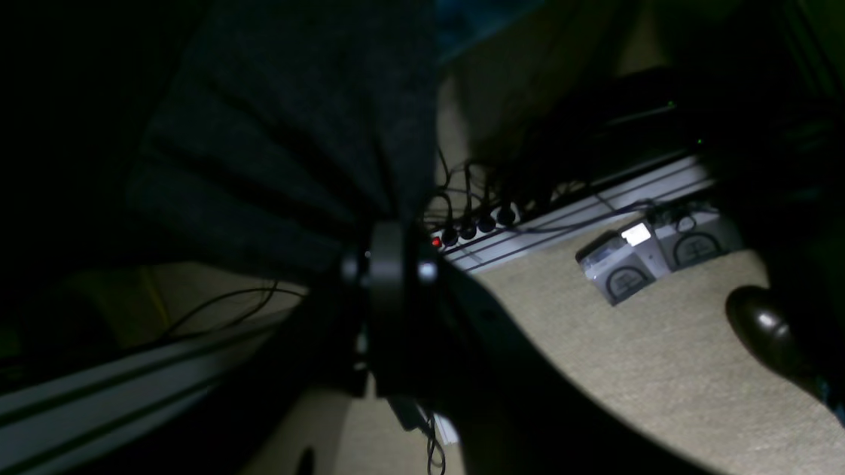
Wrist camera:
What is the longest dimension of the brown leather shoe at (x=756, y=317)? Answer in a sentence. The longest visible dimension of the brown leather shoe at (x=756, y=317) is 0.179 metres.
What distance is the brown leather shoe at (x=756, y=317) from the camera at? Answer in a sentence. The distance from the camera to the brown leather shoe at (x=756, y=317) comes out to 0.705 metres.
